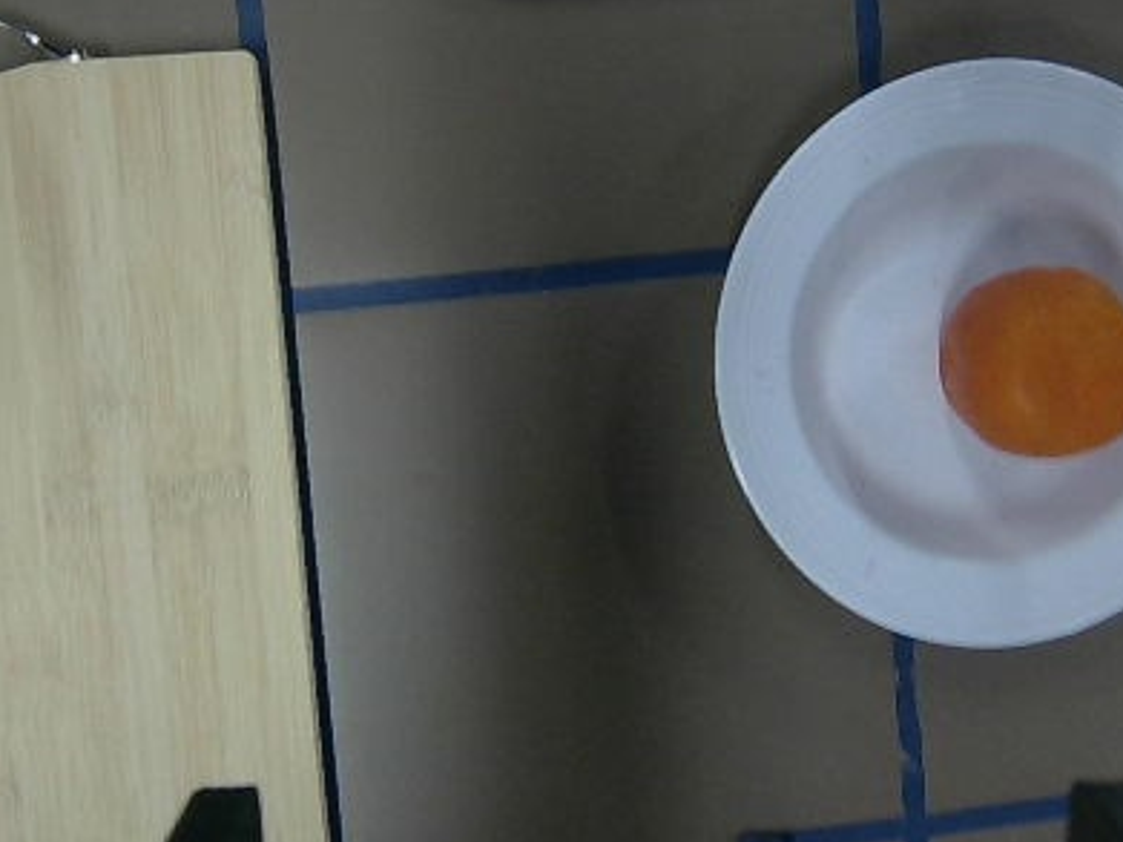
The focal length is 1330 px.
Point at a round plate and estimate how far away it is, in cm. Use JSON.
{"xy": [975, 170], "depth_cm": 51.7}
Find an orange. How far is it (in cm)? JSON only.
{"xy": [1044, 357], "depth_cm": 47.6}
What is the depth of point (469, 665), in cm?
53.5
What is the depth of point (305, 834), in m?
0.524
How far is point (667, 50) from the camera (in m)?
0.524
